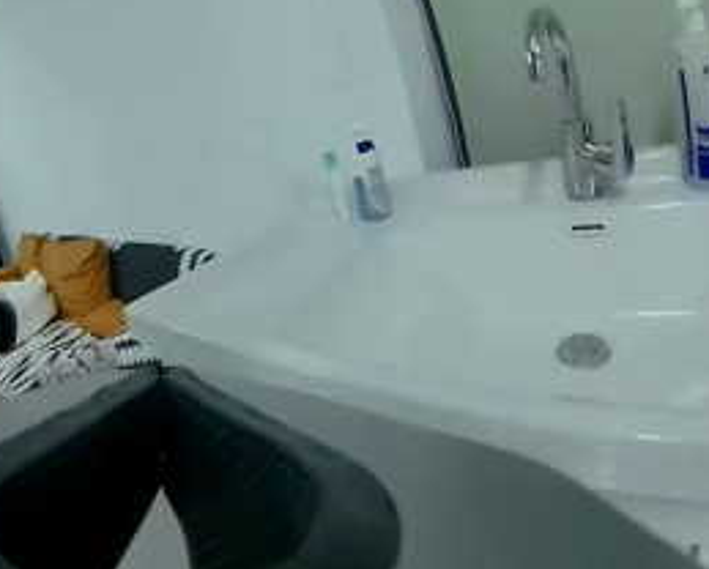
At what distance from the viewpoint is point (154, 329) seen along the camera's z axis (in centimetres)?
46.7

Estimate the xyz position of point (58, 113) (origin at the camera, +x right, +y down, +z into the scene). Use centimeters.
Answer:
(-115.7, -66.3, 126.7)

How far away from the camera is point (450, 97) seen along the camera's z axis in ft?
2.743

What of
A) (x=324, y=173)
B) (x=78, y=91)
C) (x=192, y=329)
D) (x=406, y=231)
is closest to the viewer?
(x=192, y=329)

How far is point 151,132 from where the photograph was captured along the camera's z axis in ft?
3.404

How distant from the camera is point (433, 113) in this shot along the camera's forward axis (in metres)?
0.809

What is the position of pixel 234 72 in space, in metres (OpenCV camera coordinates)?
(-0.241, -0.467, 0.816)

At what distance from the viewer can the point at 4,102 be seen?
1521 millimetres

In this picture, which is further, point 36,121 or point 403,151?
point 36,121

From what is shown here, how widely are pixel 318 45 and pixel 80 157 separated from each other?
116.4 centimetres

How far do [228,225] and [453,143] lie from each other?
0.583 metres

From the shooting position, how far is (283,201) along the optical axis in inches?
36.68

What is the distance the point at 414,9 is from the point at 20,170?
2229mm

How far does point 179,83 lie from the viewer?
90.3 centimetres

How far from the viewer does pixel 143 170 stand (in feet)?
3.747

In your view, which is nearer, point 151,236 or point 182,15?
point 182,15

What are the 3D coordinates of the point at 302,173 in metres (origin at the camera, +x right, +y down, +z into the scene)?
(-0.102, -0.231, 0.872)

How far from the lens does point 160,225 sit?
1232 mm

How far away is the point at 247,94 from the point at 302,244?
38.7 cm

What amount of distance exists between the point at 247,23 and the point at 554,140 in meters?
0.653

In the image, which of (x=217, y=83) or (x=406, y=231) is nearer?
(x=406, y=231)

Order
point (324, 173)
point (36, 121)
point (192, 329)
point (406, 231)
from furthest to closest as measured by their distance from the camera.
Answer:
point (36, 121) → point (324, 173) → point (406, 231) → point (192, 329)

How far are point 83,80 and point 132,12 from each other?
421 mm
